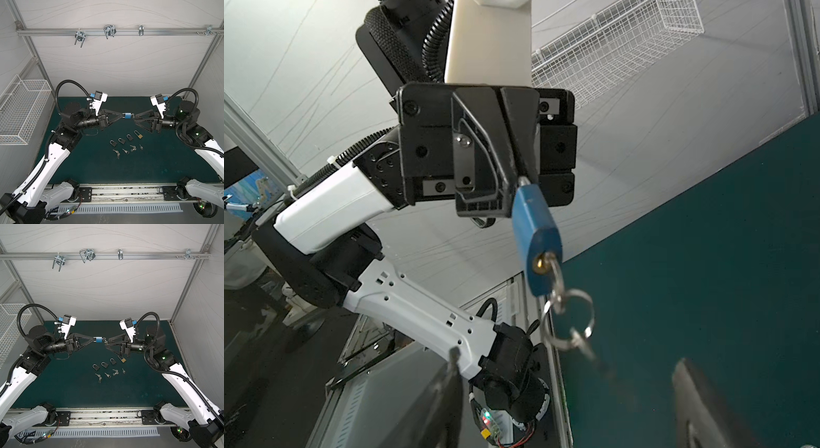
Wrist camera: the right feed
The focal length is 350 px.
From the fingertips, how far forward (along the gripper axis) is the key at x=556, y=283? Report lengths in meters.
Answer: 0.024
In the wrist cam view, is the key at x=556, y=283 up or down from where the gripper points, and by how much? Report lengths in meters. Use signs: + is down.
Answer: -0.010
